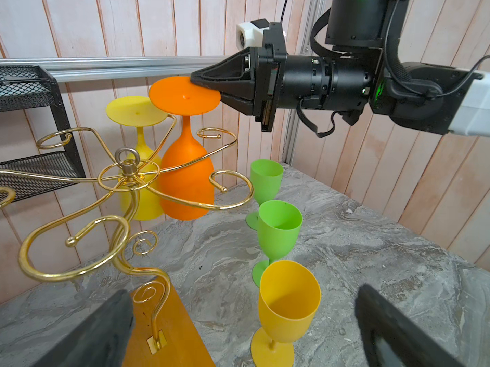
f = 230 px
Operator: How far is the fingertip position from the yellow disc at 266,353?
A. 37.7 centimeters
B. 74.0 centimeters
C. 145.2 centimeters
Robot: A
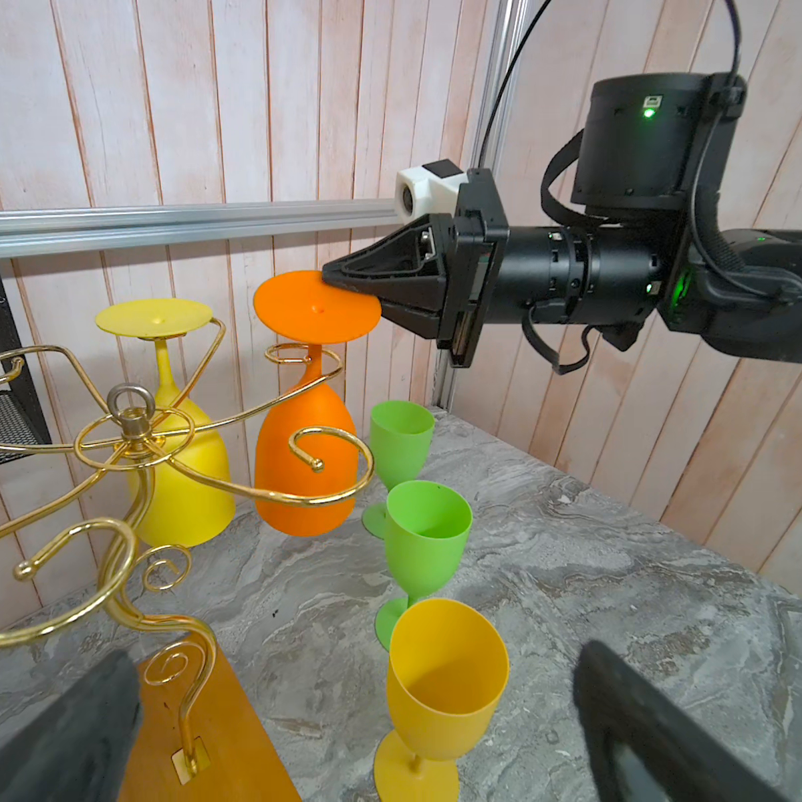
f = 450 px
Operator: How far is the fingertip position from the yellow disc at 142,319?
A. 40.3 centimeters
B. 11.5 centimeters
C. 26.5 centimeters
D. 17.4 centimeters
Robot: C
